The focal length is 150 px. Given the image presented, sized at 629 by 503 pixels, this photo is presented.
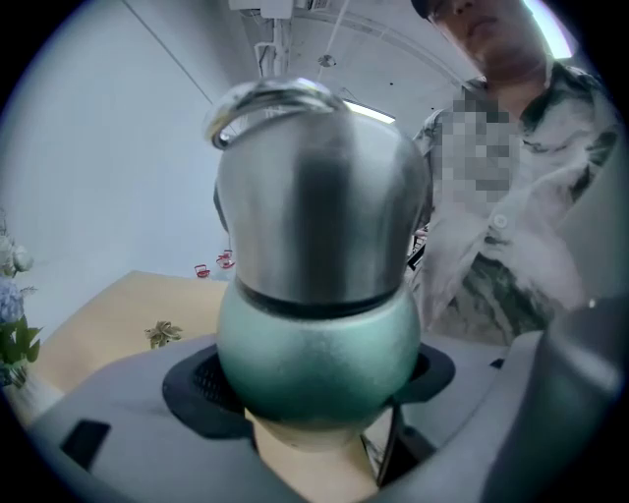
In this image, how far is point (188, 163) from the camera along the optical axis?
3.233ft

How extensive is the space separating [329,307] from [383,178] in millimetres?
60

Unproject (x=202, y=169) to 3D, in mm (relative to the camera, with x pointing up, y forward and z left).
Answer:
(929, 1269, 1230)

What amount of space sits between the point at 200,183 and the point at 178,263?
88.2 centimetres

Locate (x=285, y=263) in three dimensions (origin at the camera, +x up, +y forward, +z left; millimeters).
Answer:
(-4, 59, 12)

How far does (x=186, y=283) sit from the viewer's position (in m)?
0.562

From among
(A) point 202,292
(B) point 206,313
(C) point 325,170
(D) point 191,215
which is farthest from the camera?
(D) point 191,215

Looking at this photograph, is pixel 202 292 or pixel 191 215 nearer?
pixel 202 292

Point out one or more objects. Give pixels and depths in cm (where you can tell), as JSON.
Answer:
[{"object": "travel cup", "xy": [314, 335]}, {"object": "steel lid", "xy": [320, 206], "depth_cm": 5.5}]

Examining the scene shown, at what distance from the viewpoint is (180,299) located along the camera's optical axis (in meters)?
0.458

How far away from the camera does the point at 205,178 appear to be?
137.5 centimetres

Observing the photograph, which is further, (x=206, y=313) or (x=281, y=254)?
(x=206, y=313)

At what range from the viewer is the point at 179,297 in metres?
0.466

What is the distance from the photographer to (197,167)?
3.759ft

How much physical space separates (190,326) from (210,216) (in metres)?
1.742

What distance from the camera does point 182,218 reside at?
1064 mm

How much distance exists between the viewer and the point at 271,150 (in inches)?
2.03

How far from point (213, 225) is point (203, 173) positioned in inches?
27.30
